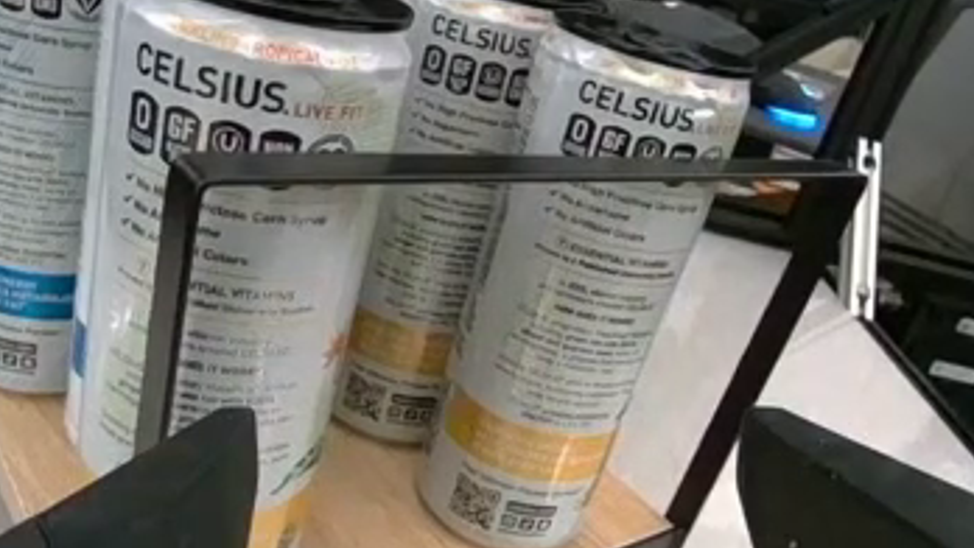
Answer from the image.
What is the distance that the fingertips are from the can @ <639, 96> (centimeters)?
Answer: 13.1 centimeters
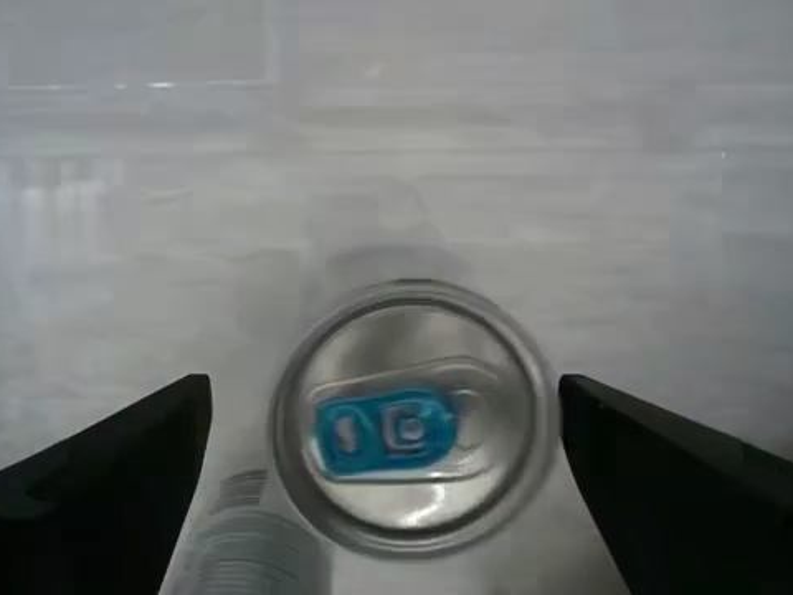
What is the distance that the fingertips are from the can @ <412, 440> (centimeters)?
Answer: 1.2 centimeters
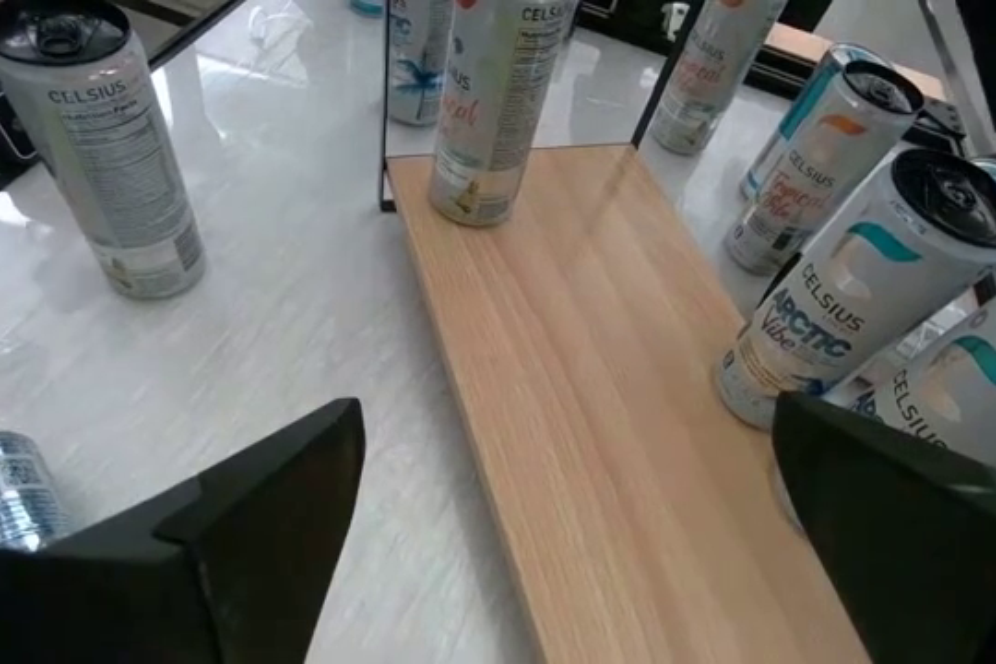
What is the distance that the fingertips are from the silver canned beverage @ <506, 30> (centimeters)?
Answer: 22.5 centimeters
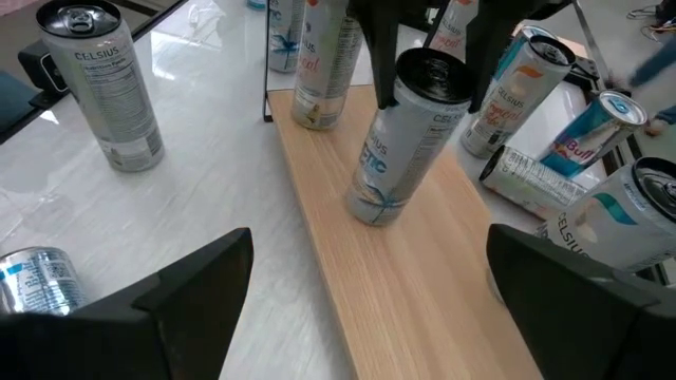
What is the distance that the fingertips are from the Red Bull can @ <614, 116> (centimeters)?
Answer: 39.1 centimeters
